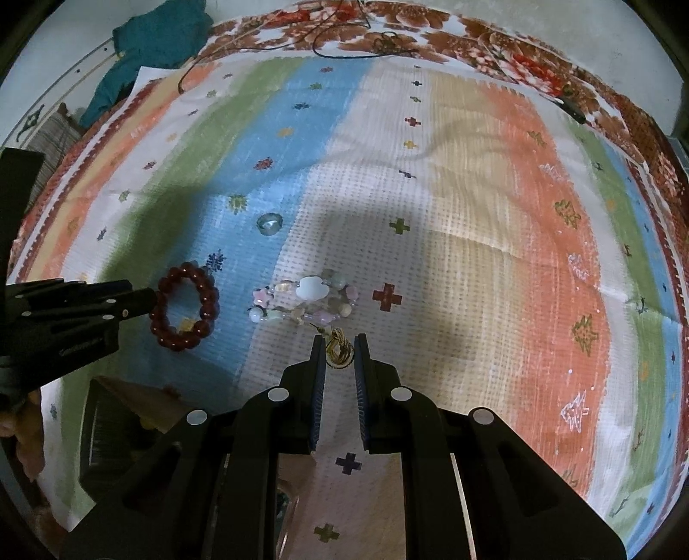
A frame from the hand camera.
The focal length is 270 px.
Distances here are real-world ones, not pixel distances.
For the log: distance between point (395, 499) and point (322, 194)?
238 millimetres.
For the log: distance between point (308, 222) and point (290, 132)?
137 millimetres.
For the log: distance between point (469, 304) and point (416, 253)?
54 millimetres.
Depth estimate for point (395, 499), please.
124 millimetres.
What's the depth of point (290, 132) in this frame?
261 millimetres.
